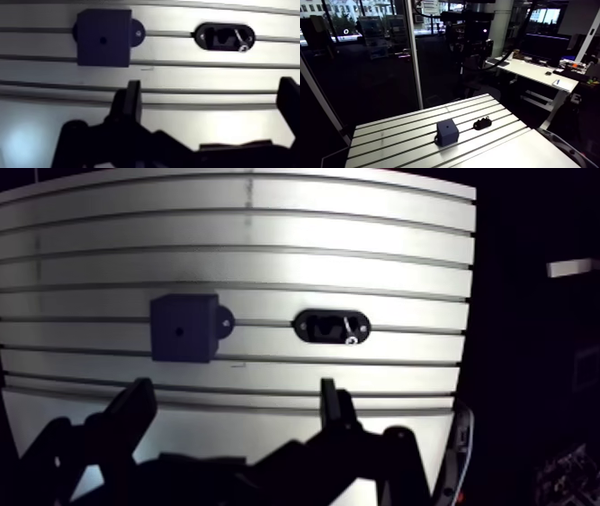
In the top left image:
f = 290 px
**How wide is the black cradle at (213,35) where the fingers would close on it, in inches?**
The black cradle at (213,35) measures 1.8 inches across.

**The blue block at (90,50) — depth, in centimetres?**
The distance between the lens and the blue block at (90,50) is 39.3 centimetres.

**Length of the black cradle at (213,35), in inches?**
The object referred to as the black cradle at (213,35) is roughly 4.3 inches long.

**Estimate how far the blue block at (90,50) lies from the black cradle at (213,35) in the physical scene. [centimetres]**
The distance of the black cradle at (213,35) from the blue block at (90,50) is about 19.3 centimetres.

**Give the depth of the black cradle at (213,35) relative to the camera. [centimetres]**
The distance between the lens and the black cradle at (213,35) is 44.7 centimetres.

